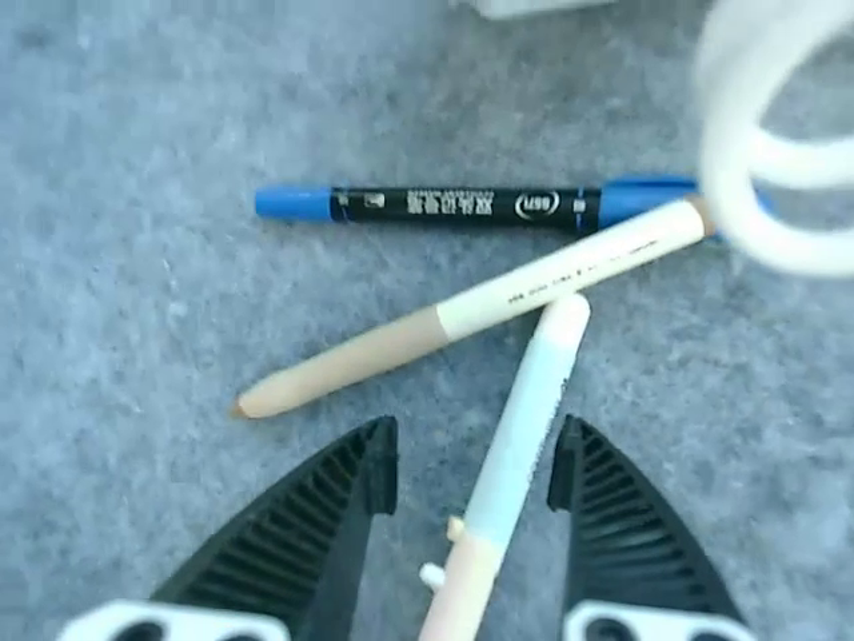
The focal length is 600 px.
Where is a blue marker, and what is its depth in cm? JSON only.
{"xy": [577, 210], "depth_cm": 15.4}
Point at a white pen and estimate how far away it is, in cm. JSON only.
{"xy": [674, 226], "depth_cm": 14.1}
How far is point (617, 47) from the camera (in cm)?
17.4
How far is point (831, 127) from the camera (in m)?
0.154
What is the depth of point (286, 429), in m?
0.168
